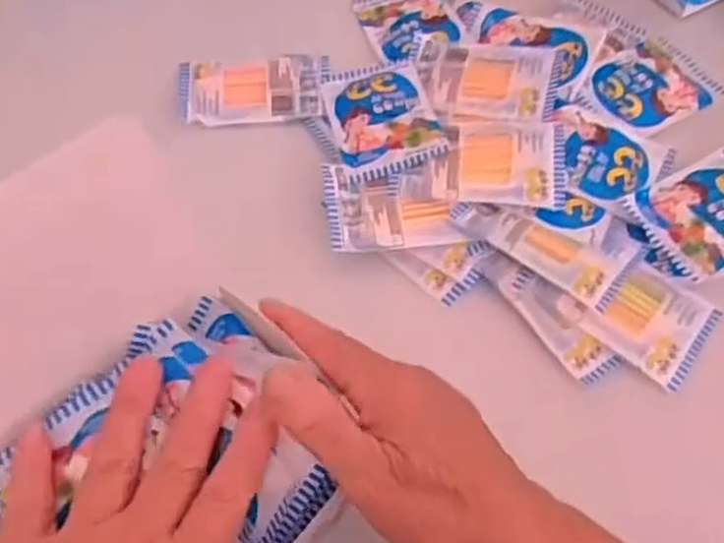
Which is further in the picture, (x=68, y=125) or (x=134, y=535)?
(x=68, y=125)

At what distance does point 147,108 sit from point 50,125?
8.3 cm

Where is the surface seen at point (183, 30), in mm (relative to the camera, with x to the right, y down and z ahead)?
(-160, -215, 692)

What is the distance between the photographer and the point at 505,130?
1.554ft

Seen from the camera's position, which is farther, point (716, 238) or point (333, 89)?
point (333, 89)

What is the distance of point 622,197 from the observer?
0.46m

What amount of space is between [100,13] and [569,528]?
0.58m

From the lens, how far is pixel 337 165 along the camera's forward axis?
1.550 ft

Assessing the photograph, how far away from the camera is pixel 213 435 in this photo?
318 mm

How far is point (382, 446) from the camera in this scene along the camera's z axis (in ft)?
0.94

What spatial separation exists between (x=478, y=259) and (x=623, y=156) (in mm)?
116

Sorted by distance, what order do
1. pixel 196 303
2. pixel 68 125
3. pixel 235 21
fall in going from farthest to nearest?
pixel 235 21, pixel 68 125, pixel 196 303

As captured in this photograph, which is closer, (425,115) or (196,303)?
(196,303)

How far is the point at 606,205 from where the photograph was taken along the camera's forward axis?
17.99 inches

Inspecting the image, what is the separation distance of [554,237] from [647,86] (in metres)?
0.15

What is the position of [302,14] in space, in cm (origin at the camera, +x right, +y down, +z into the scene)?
(-5.5, -23.7, 71.2)

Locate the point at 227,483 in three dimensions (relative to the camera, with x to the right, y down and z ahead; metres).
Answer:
(-0.052, 0.081, 0.297)

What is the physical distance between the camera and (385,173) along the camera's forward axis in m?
0.47

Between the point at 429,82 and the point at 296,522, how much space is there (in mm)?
309

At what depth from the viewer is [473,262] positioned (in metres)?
0.45

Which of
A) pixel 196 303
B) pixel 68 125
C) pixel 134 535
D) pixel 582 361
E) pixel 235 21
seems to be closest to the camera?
pixel 134 535

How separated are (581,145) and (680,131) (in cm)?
7.1

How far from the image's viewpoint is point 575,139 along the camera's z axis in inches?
18.82
